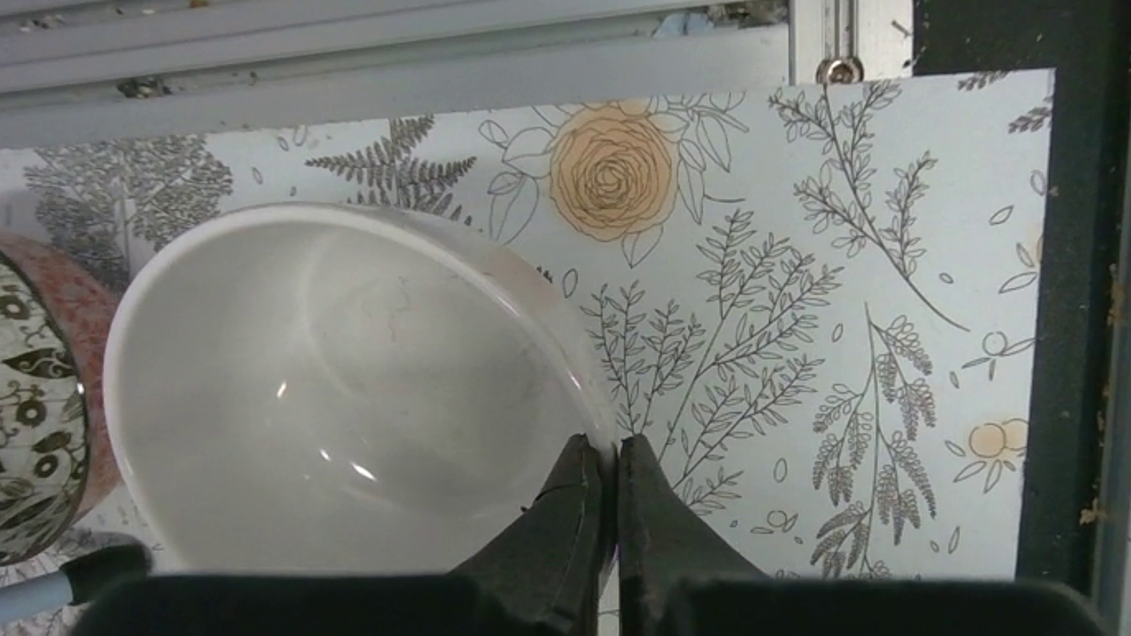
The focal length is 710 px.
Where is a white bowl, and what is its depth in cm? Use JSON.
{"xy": [354, 389], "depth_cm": 17.9}
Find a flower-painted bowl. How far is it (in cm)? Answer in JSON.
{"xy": [5, 447], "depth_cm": 26.8}
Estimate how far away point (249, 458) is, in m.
0.169
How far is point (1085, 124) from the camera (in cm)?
20.1
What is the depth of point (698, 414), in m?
0.229
